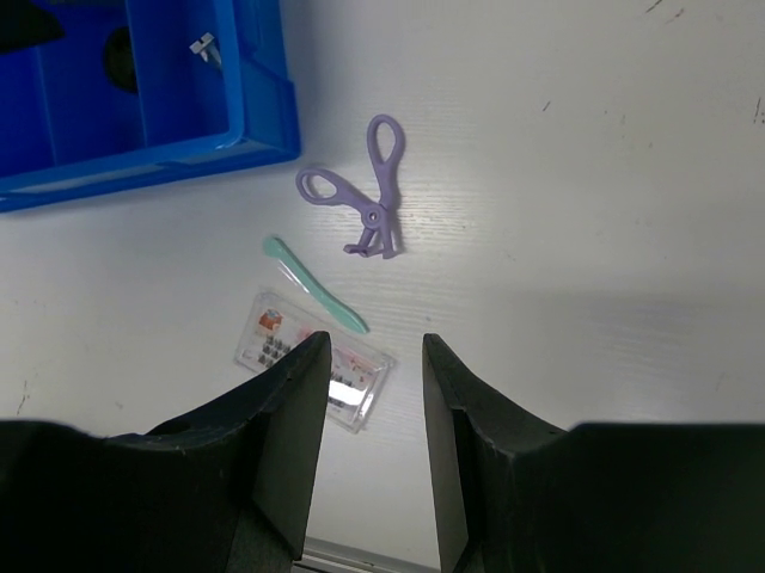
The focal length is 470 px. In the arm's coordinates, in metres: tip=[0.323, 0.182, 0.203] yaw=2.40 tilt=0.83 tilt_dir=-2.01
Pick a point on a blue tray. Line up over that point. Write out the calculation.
Blue tray: pixel (80, 136)
Going straight down, the gripper lands at: (469, 287)
Offset right in the image ~ -0.290 m
Offset up in the image ~ 0.110 m
Image right, in the arm's axes = (cos(yaw), sin(yaw)) = (cos(2.40), sin(2.40)) = (-0.737, 0.675)
Image up, in the arm's axes = (-sin(yaw), cos(yaw)) = (-0.675, -0.737)
Move = offset right * image right + offset up * image up = -0.290 * (-0.737, 0.675) + 0.110 * (-0.675, -0.737) = (0.139, -0.277) m
Goal = tip + move = (0.323, 0.182) + (0.139, -0.277) = (0.462, -0.095) m
Distance to move = sqrt(0.139**2 + (-0.277)**2) = 0.310 m
Already lined up (within 0.02 m)? 0.310 >= 0.02, so no
